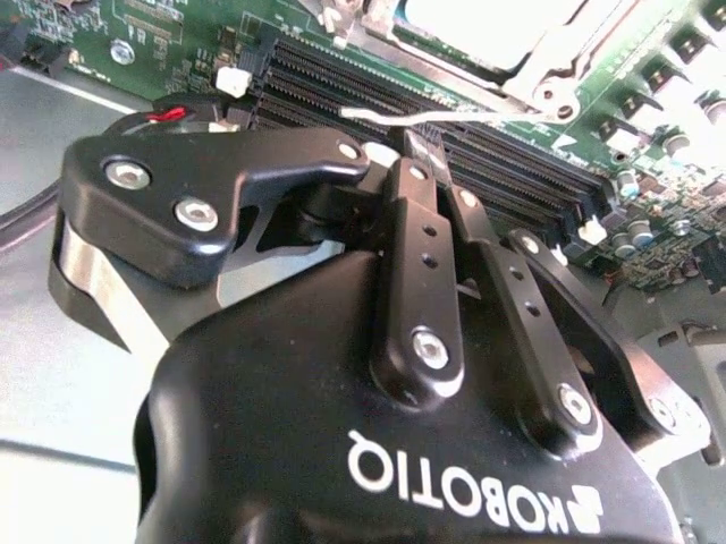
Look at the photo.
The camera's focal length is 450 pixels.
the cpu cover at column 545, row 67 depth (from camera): 13.4 centimeters
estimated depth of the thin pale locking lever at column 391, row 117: 15.1 centimeters
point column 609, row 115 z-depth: 15.2 centimeters
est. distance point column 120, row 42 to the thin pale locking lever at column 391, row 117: 9.0 centimeters
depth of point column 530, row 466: 7.0 centimeters
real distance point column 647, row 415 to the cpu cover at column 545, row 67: 10.1 centimeters
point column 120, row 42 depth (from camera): 14.1 centimeters
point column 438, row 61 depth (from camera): 13.4 centimeters
